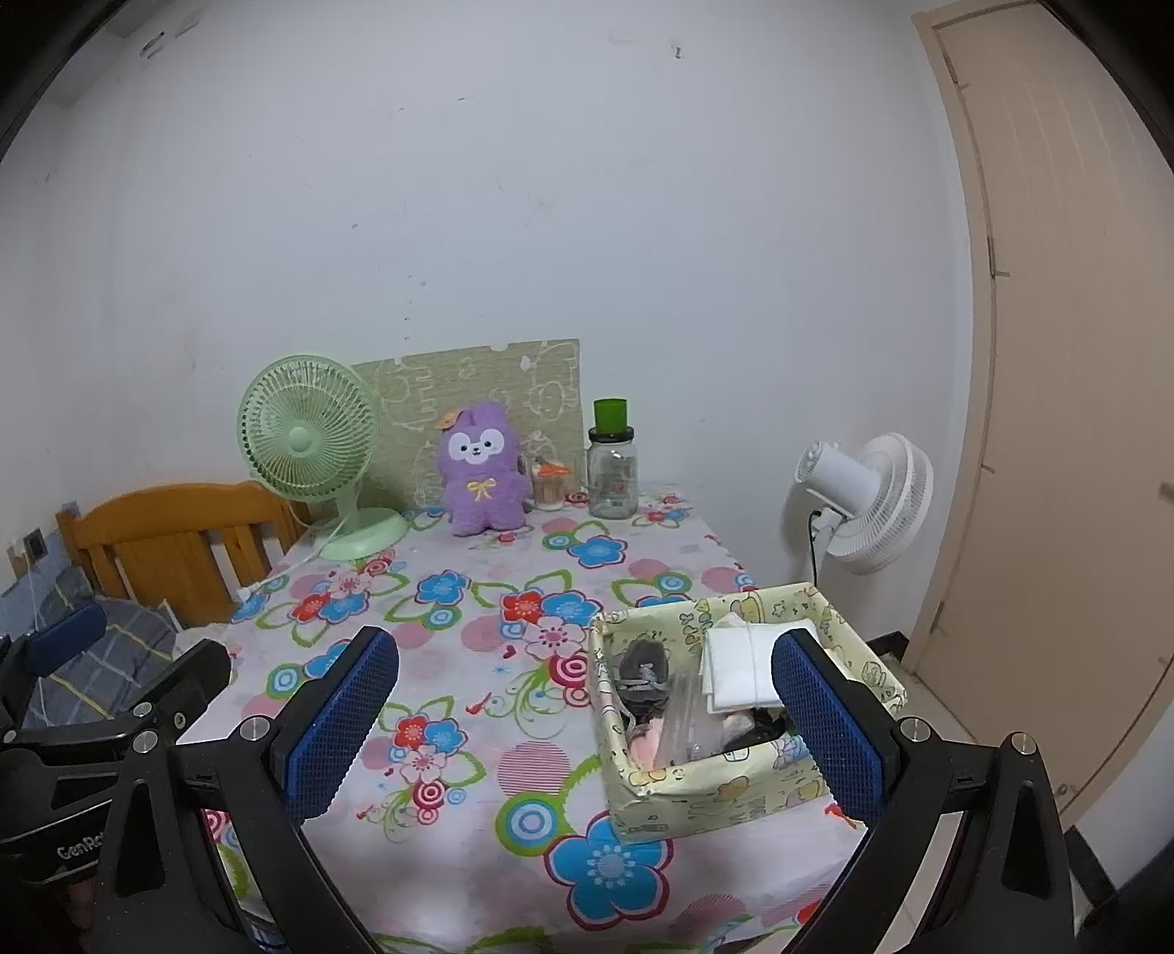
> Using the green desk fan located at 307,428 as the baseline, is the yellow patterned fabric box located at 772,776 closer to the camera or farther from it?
Closer.
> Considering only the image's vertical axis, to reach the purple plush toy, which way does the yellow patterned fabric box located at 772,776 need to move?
Up.
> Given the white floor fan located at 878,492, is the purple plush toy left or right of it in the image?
Left.
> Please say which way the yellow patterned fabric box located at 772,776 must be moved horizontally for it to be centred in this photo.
Left.
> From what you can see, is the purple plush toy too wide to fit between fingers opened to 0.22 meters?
No.
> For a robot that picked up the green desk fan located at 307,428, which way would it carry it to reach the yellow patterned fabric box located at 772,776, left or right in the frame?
Right.
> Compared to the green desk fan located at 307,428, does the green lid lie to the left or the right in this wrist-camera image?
Right.
